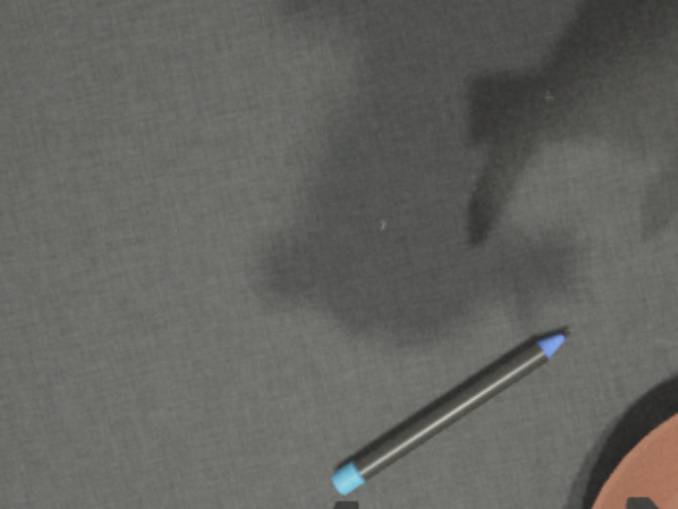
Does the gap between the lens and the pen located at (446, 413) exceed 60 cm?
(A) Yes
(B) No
B
